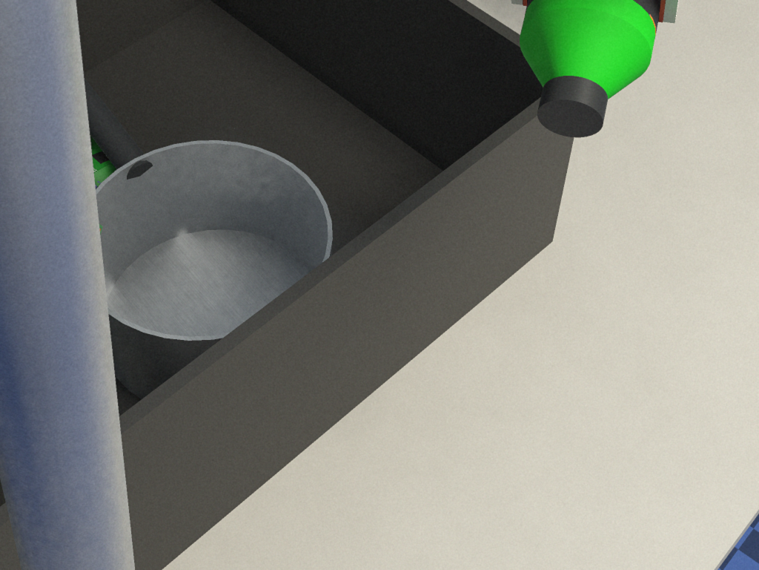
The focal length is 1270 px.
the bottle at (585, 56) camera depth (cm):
56.4
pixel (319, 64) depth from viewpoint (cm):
104.9
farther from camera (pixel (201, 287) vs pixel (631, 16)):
pixel (201, 287)
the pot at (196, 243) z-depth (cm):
94.7
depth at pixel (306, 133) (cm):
102.7
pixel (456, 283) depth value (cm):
87.8
